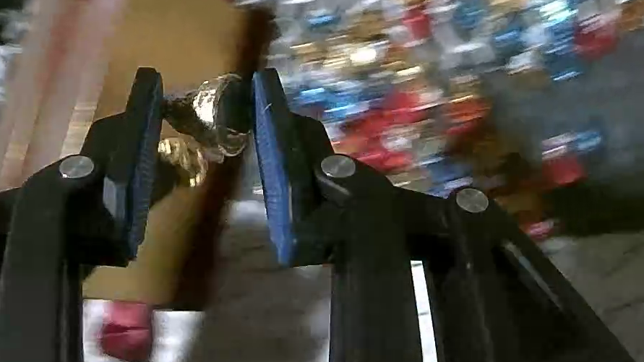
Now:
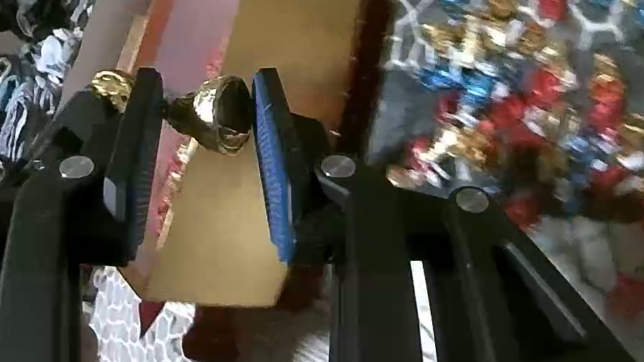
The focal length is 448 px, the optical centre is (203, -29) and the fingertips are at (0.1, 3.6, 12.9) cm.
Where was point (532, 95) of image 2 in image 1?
[394, 113]
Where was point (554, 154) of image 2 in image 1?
[415, 172]
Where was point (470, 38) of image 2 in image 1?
[338, 58]
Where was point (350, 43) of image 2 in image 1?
[227, 62]
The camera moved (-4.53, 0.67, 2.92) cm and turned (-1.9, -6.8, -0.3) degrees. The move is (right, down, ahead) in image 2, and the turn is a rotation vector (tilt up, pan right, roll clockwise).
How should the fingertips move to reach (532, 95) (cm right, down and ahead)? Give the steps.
Match in image 1: (394, 113)
Lens distortion: too large to triangulate
Estimated depth ≈ 18.6 cm
Right of the camera ≈ 17.7 cm
Down from the camera ≈ 6.7 cm
Offset = (right, down, depth) - fingertips = (17.7, 6.7, 18.6) - (0.1, 3.6, 12.9) = (17.6, 3.1, 5.7) cm
Would the fingertips close on that exact spot? no
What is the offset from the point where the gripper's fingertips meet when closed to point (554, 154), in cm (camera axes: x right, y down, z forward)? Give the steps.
Match in image 1: (415, 172)
Lens distortion: too large to triangulate
Estimated depth ≈ 16.0 cm
Right of the camera ≈ 17.9 cm
Down from the camera ≈ 9.3 cm
Offset = (right, down, depth) - fingertips = (17.9, 9.3, 16.0) - (0.1, 3.6, 12.9) = (17.8, 5.7, 3.1) cm
Would the fingertips close on that exact spot? no
